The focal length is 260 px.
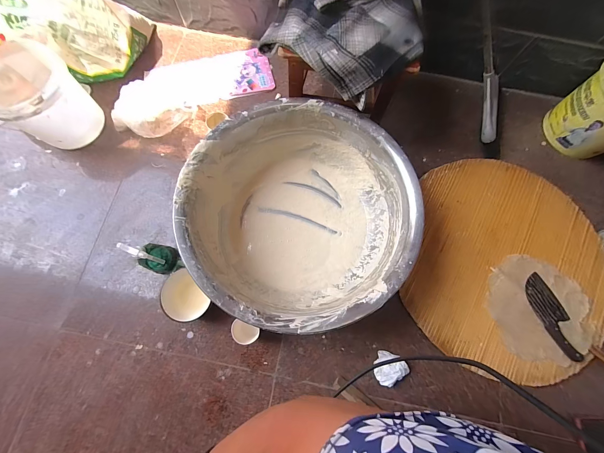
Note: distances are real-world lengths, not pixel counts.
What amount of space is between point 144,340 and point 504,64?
59.05 inches

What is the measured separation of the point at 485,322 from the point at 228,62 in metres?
1.249

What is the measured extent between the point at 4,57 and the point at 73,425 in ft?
3.403

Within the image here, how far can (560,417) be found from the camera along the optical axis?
727 mm

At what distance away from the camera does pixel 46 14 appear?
73.9cm

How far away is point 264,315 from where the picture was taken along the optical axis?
0.587m

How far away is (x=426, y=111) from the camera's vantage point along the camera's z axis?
3.020 ft

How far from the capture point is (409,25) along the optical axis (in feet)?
2.239

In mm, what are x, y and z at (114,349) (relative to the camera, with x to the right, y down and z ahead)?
(-529, 346, 736)

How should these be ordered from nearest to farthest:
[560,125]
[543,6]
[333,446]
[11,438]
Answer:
[333,446] → [11,438] → [543,6] → [560,125]

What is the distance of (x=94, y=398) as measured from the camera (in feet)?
2.288

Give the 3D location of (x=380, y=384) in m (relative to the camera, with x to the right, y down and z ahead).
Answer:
(0.213, 0.429, 0.708)

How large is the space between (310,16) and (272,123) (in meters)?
0.278

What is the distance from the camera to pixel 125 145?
0.905 meters

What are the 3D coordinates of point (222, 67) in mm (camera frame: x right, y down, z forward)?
(-308, -613, 1004)

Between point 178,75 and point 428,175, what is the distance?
964mm

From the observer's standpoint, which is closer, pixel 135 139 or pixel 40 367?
pixel 40 367

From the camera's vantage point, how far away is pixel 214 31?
1048mm

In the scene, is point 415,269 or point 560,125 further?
point 560,125

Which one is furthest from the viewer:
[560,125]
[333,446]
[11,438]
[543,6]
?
[560,125]

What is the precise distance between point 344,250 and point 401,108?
53.3 centimetres

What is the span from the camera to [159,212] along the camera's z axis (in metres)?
0.843
